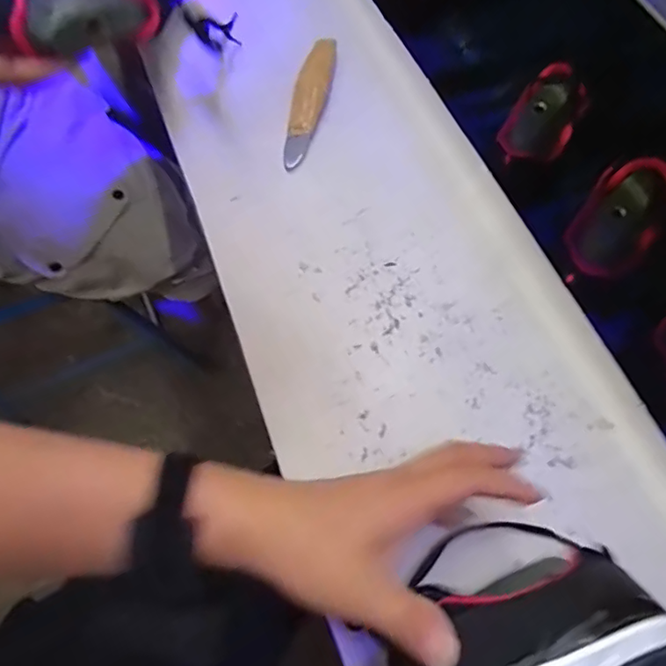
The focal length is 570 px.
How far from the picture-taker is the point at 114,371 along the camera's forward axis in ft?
4.070

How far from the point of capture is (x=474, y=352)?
17.54 inches

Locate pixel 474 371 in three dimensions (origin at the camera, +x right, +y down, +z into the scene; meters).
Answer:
(0.112, 0.030, 0.440)

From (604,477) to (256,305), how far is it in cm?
29.4

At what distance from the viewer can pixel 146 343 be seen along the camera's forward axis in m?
1.176

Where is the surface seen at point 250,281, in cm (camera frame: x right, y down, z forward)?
(-6.6, -4.4, 47.6)

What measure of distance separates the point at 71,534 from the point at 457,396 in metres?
0.262

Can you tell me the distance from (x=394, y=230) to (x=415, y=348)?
0.116 metres

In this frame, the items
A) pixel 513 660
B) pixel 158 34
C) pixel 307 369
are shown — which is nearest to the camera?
pixel 513 660

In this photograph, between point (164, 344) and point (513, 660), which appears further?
point (164, 344)

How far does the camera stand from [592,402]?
42.1 cm

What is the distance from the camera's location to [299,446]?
42.0 cm

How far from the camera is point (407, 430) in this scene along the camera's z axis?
1.395 ft

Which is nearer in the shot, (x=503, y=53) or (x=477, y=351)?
(x=477, y=351)

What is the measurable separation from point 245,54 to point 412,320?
37.2cm

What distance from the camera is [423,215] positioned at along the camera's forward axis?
20.06 inches

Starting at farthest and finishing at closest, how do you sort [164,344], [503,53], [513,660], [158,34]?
1. [164,344]
2. [503,53]
3. [158,34]
4. [513,660]

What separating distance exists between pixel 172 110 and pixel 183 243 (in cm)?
23.2

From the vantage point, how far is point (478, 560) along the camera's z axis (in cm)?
37.7

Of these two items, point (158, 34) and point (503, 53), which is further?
point (503, 53)

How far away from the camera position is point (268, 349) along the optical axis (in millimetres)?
445

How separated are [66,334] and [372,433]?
1.004 meters

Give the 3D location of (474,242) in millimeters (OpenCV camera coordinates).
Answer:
(126, -80, 485)
